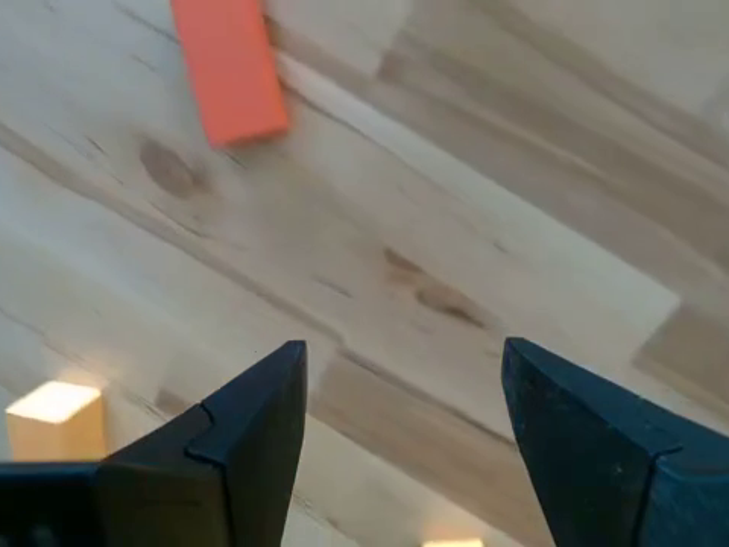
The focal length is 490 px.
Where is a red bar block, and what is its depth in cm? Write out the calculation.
Position in the image: (220, 25)
Endpoints: (190, 75), (272, 55)
Size in the image = √((272 − 190)² + (75 − 55)²) = 84 px
Real size ≈ 3.2 cm
Depth = focal length × real size / size in the image = 490 × 3.2 / 84 = 18.7 cm
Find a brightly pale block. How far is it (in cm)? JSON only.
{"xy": [55, 418], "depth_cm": 22.6}
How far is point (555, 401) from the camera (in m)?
0.08
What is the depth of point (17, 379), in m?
0.26
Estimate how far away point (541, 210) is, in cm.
18.6
